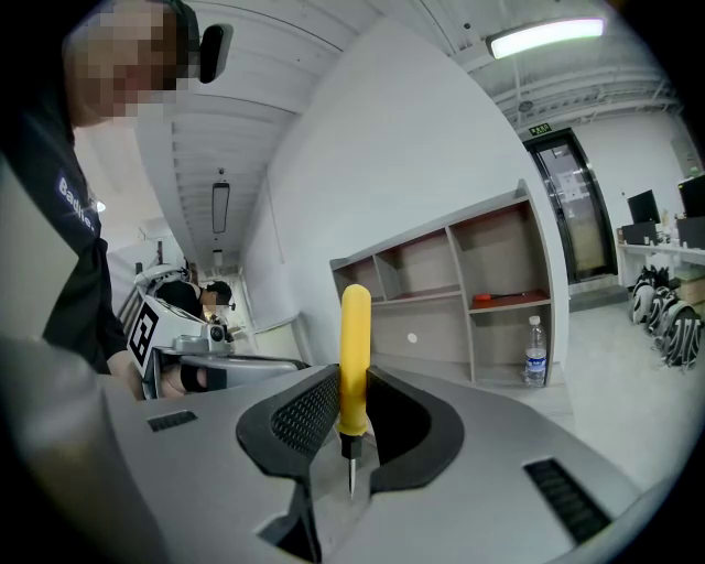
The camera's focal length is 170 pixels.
(1) What is the Euclidean distance between the screwdriver at (355, 342) and the shelf at (464, 297) (m)?
Solution: 0.483
(2) Looking at this photo, what's the depth of the point at (401, 333) (m)?
Solution: 0.798
(3) Estimate depth: the shelf at (464, 297). (Unit: m)
Solution: 0.449
(4) Let me know the depth of the screwdriver at (355, 342). (Unit: m)
Solution: 0.102
(5) The point at (393, 350) or the point at (483, 375), farther from camera?
Solution: point at (393, 350)
(6) Distance of the point at (273, 213) from the lens (m)?
Solution: 1.704
(7) Along the viewing direction, how far away is the point at (316, 260) (m)?
Solution: 1.225
(8) What's the distance from my viewpoint to the point at (324, 326) (m)?
Solution: 1.324
